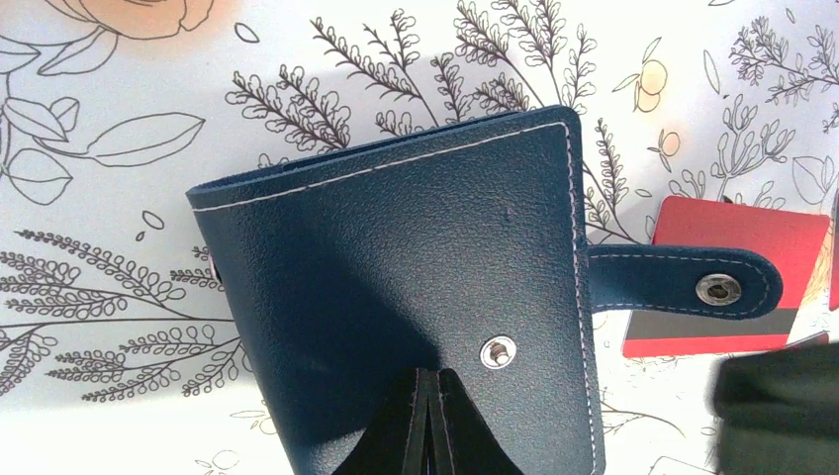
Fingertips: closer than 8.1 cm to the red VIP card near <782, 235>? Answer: Nope
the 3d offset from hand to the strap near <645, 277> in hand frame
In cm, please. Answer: right by 5.4 / up by 1.7 / forward by 2.1
